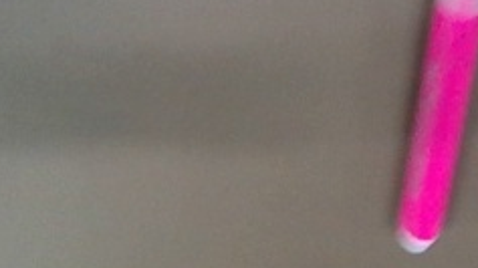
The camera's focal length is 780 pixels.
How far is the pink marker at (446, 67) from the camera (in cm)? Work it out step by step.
Physical span ≈ 1.7 cm
Endpoints: (421, 63), (475, 73)
Span in the image = √((475 − 421)² + (73 − 63)²) = 55 px
Distance from the camera = focal length × physical span / span in the image = 780 × 1.7 / 55 = 24.1 cm
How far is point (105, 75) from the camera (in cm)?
27.0
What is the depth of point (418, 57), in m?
0.255
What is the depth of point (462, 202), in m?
0.288
